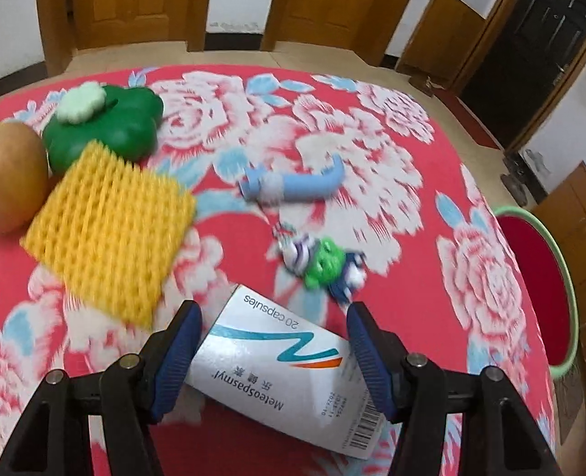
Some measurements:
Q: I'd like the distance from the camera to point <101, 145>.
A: 0.124 m or so.
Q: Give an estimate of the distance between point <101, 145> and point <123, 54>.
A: Looks like 1.715 m.
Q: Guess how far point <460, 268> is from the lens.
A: Roughly 0.187 m.
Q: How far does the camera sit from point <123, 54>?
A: I'd estimate 1.163 m.
